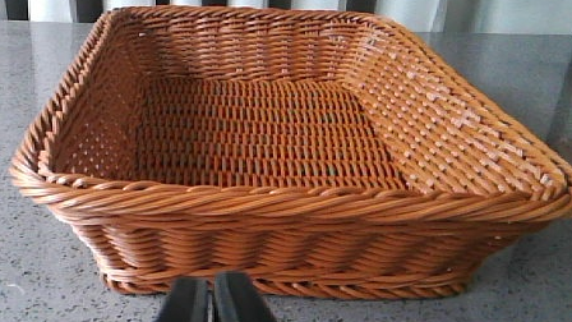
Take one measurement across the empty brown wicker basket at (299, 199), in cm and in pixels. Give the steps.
True size ≈ 23.8 cm
Opposite edges: (21, 146), (562, 158)
Apparent size = √((562 − 21)² + (158 − 146)²) = 541 px
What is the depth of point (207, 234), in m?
0.258
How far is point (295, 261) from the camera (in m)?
0.275
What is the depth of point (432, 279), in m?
0.286
